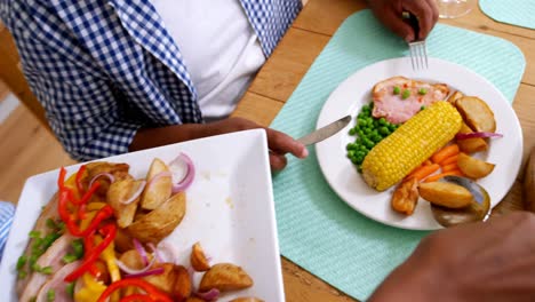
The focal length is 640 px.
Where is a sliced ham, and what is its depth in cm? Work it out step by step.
Position in the image: (408, 104)
Endpoints: (374, 104), (448, 89)
Size in the image = √((448 − 374)² + (104 − 89)²) = 76 px
True size ≈ 10.3 cm
Depth = focal length × true size ÷ size in the image = 640 × 10.3 ÷ 76 = 86.7 cm
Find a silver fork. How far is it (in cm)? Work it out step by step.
Position in the image: (416, 45)
Endpoints: (409, 13), (421, 69)
Size in the image = √((421 − 409)² + (69 − 13)²) = 57 px
True size ≈ 8.1 cm
Depth = focal length × true size ÷ size in the image = 640 × 8.1 ÷ 57 = 90.9 cm
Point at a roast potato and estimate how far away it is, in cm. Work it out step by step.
Position in the image: (159, 220)
Endpoints: (134, 237), (185, 200)
Size in the image = √((185 − 134)² + (237 − 200)²) = 63 px
True size ≈ 7.3 cm
Depth = focal length × true size ÷ size in the image = 640 × 7.3 ÷ 63 = 74.2 cm
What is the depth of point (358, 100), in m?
0.884
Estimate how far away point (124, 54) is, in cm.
84.0
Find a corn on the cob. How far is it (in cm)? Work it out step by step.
Position in the image: (410, 145)
Endpoints: (365, 181), (455, 109)
Size in the image = √((455 − 365)² + (181 − 109)²) = 115 px
True size ≈ 14.6 cm
Depth = focal length × true size ÷ size in the image = 640 × 14.6 ÷ 115 = 81.3 cm
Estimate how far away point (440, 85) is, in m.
0.866
